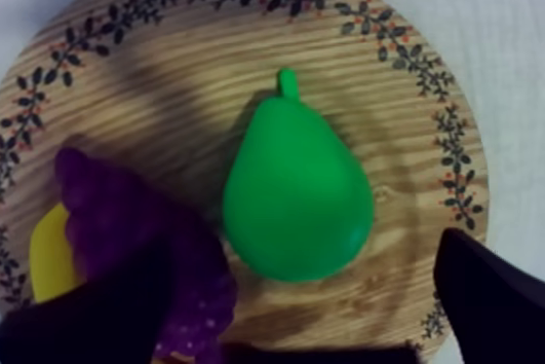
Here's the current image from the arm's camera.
> A person stands in front of the camera, facing it. Which of their hands, left or right, is nearer to the banana?
right
> Panning which way, left or right, would be a mistake if you want the banana centred in the shot?
right
